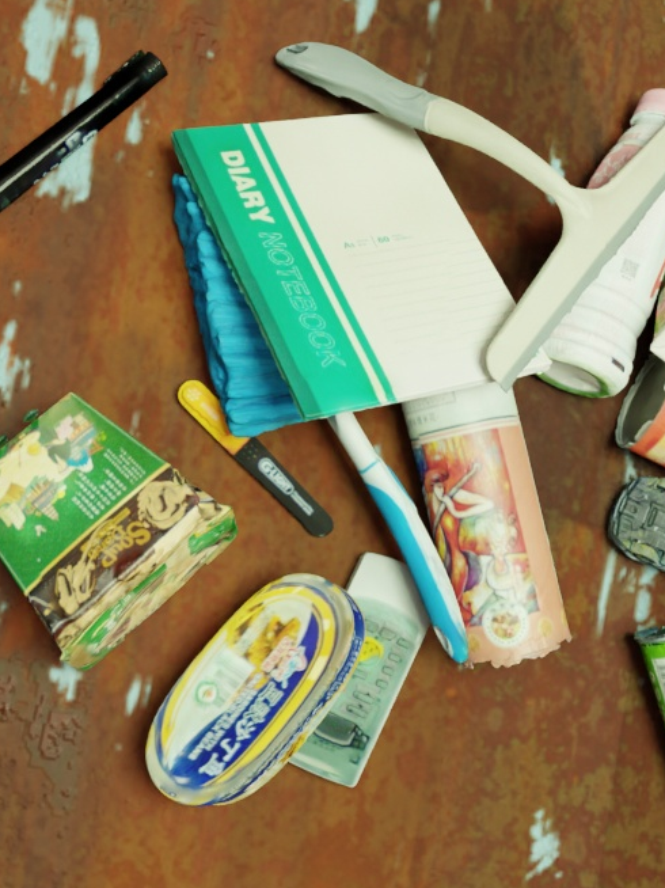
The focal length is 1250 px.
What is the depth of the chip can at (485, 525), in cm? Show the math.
Edge pixels: (452, 391), (519, 664)
Physical size parallel to the image plane ≈ 16.8 cm
Apparent size = sqrt((519 - 452)^2 + (664 - 391)^2) = 281 px
Distance from the camera = focal length * physical size / apparent size = 1250 * 16.8 / 281 = 74.7 cm
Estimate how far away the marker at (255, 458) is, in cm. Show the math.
Edge pixels: (181, 383), (330, 533)
Physical size parallel to the image plane ≈ 12.6 cm
Apparent size = sqrt((330 - 181)^2 + (533 - 383)^2) = 211 px
Distance from the camera = focal length * physical size / apparent size = 1250 * 12.6 / 211 = 74.6 cm
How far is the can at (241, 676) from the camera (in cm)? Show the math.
Edge pixels: (341, 587), (168, 798)
Physical size parallel to the image plane ≈ 15.5 cm
Apparent size = sqrt((341 - 168)^2 + (798 - 587)^2) = 273 px
Distance from the camera = focal length * physical size / apparent size = 1250 * 15.5 / 273 = 71.0 cm
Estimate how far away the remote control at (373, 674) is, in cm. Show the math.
Edge pixels: (399, 561), (328, 781)
Physical size parallel to the image plane ≈ 13.9 cm
Apparent size = sqrt((399 - 328)^2 + (781 - 561)^2) = 231 px
Distance from the camera = focal length * physical size / apparent size = 1250 * 13.9 / 231 = 75.2 cm
